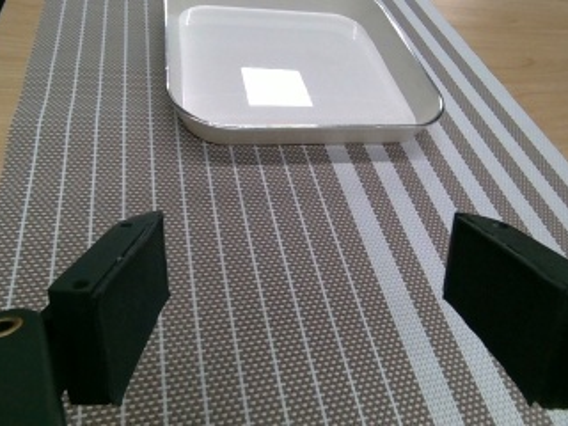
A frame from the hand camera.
Say whether the spot at [153, 403] is located less than 70 mm from the camera that shot this. Write 1 for yes and 0 for no.
Answer:
0
How far back from the lens is the spot at [66, 236]? In millimeters, please. Roughly is fine. Number only.
Answer:
150
how far apart the white tray at [300, 75] and the spot at [377, 86]
In millimeters, please. Roughly is fine. Number only.
Answer:
50
